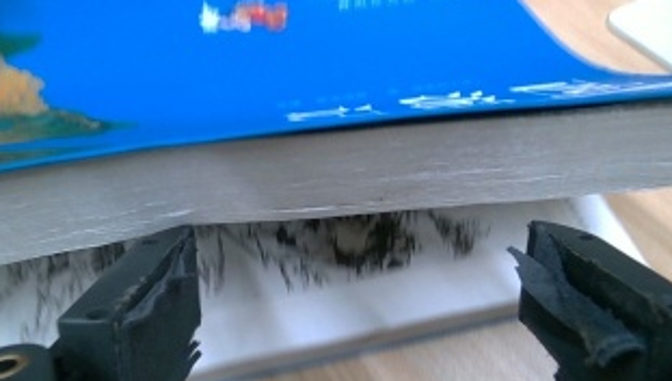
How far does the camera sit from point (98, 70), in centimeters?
16.0 centimeters.
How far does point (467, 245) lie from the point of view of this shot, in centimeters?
16.6 centimeters.
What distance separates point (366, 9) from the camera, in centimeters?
18.8 centimeters.
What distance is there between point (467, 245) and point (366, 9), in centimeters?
9.9 centimeters.
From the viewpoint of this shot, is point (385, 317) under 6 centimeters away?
No.
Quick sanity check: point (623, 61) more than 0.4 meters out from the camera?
No.
